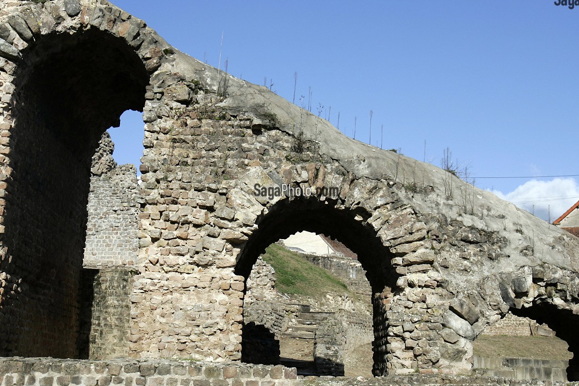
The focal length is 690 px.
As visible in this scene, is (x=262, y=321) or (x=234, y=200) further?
(x=262, y=321)

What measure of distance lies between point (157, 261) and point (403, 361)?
3.58 m

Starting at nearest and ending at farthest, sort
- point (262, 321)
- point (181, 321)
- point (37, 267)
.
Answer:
point (181, 321)
point (37, 267)
point (262, 321)

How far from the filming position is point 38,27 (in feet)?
32.0

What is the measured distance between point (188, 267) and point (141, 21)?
11.9 feet

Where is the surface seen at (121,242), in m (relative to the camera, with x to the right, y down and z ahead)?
(-5.69, 1.68, 23.32)

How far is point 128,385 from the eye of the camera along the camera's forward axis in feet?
25.3

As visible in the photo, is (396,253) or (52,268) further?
(52,268)

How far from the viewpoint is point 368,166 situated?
10.0 meters

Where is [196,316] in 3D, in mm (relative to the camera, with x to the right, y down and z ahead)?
(-1215, 1607, 8984)

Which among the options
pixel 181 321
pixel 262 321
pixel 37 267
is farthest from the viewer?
pixel 262 321

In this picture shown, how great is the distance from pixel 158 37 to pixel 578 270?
699cm

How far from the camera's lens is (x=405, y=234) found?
9.69m

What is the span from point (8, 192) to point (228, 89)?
11.2 ft

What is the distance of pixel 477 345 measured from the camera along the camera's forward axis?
20815mm

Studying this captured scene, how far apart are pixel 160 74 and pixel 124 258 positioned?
14.3 meters

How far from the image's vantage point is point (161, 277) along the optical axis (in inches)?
361

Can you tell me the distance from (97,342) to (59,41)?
5.76 m

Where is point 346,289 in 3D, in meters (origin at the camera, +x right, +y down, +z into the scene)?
(2.46, 4.18, 29.80)

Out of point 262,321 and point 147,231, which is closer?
point 147,231

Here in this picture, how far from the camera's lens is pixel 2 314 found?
370 inches

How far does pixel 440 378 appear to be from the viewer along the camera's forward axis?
349 inches

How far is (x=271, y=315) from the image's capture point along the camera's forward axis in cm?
1867
